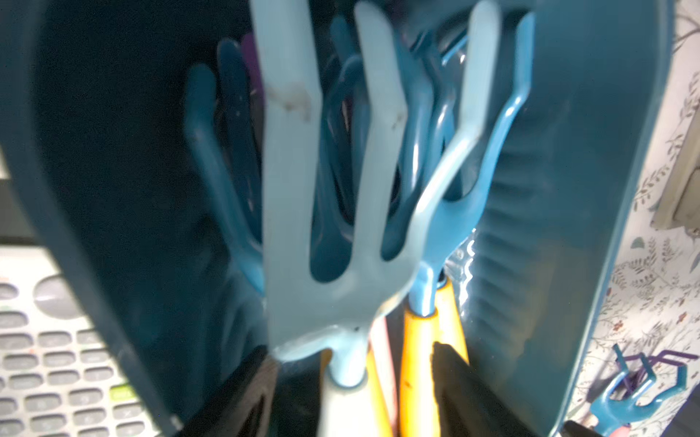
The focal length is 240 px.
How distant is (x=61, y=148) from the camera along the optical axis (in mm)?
45

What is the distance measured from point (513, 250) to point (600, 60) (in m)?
0.085

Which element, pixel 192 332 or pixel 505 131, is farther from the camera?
pixel 505 131

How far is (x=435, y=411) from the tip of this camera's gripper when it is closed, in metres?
0.070

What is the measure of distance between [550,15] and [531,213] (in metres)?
0.076

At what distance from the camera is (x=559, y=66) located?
9.3 centimetres

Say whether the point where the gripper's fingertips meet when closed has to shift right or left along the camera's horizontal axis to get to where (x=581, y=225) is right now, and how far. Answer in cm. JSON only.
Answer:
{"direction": "right", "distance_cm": 9.7}

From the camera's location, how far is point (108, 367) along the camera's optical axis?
0.346 ft

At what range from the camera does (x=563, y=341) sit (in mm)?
119

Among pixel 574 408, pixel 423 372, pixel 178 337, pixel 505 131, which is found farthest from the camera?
pixel 574 408

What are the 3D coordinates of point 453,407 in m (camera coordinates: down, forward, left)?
(0.057, 0.078, -0.033)

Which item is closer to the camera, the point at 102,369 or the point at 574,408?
the point at 102,369

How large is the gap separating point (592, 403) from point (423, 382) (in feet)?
1.050

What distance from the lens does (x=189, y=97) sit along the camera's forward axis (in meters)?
0.074

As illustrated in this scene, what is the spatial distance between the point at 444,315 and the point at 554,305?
0.172 ft

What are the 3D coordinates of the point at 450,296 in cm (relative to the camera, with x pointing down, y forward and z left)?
(3.9, 12.8, -5.3)

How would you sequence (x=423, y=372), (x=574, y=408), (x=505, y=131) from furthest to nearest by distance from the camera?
(x=574, y=408), (x=423, y=372), (x=505, y=131)

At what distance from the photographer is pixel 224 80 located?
0.270 ft

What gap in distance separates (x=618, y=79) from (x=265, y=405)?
0.161 m

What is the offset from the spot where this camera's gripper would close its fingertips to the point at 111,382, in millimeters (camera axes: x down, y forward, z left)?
(17, 12, 105)

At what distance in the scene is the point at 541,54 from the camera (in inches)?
3.75

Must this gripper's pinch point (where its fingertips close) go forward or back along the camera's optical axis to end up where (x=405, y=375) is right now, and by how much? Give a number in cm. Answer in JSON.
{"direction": "forward", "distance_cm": 3.4}

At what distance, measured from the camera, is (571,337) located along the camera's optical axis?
0.116m

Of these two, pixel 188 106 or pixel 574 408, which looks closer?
pixel 188 106

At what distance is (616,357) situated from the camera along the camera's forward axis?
281 mm

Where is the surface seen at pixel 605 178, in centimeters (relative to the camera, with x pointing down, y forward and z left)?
(-1.4, 9.2, -9.6)

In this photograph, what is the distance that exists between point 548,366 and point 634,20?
0.465 feet
